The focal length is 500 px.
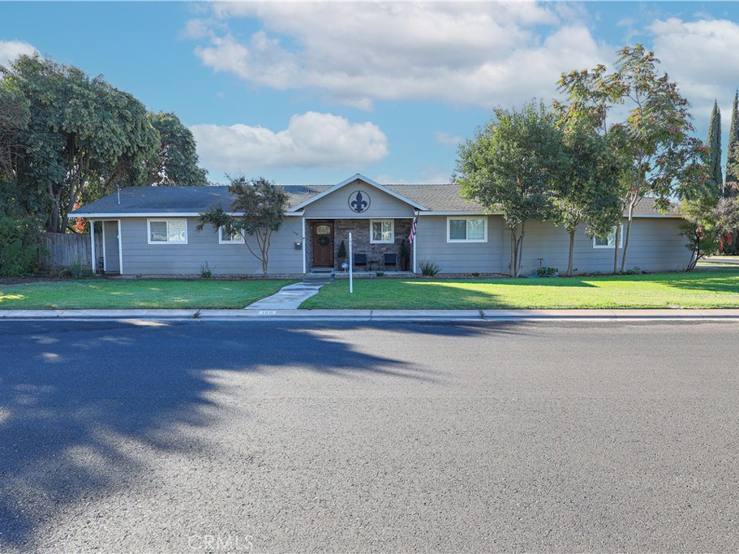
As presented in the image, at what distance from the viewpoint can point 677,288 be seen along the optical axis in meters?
15.5

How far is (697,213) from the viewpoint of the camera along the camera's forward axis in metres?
22.0

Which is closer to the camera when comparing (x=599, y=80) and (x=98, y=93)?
(x=599, y=80)

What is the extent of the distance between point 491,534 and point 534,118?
60.7 feet

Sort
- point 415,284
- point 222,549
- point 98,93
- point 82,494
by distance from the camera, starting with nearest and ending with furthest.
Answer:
1. point 222,549
2. point 82,494
3. point 415,284
4. point 98,93

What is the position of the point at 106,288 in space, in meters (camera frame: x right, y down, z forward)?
(-8.37, 0.36, 15.94)

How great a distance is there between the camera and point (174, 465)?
3762 millimetres

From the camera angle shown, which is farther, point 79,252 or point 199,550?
point 79,252

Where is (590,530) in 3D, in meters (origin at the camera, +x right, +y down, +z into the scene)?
(1.29, 1.49, 2.97)

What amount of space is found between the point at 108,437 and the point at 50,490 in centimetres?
89

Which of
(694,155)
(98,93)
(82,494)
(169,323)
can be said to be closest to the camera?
(82,494)

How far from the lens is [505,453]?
13.1 ft

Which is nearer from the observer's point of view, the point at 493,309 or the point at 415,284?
the point at 493,309

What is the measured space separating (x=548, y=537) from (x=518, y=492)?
495mm

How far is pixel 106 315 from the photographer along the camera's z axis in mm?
11156

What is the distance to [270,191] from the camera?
1887 centimetres

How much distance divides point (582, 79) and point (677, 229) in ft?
28.2

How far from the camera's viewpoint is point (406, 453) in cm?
399

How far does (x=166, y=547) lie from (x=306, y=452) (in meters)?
1.38

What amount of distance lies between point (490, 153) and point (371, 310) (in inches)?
406

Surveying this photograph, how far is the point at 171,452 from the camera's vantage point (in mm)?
3999

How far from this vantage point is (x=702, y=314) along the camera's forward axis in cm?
1113

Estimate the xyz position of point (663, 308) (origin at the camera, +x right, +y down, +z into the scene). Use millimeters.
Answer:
(6792, 730, 11707)
